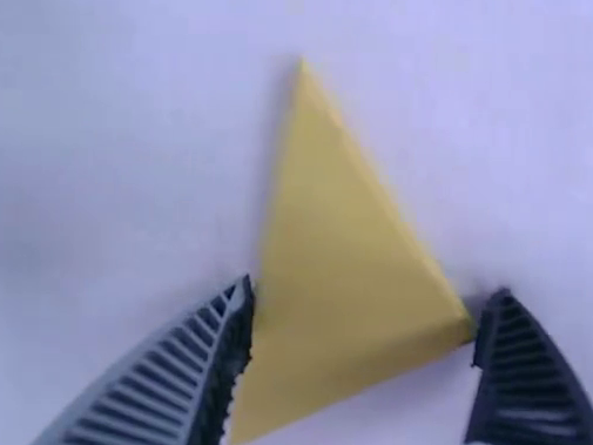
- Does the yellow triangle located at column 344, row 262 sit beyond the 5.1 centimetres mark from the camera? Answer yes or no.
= Yes
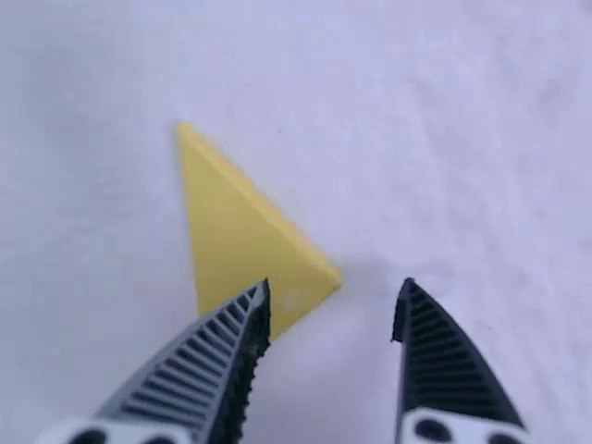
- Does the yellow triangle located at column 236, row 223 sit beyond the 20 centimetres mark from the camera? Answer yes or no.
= No
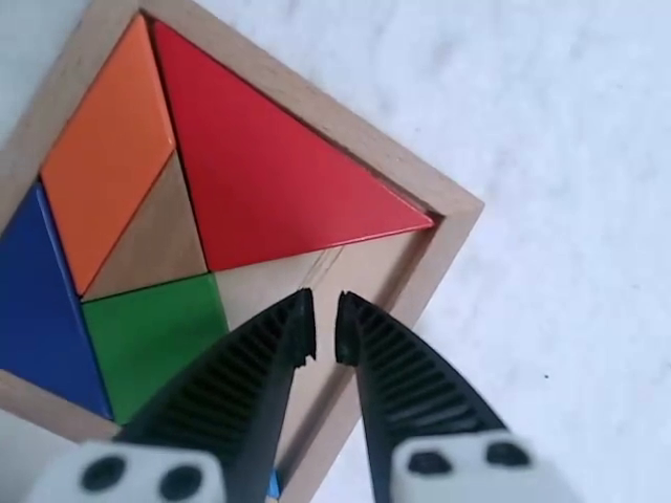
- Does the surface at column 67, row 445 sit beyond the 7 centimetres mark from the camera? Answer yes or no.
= Yes
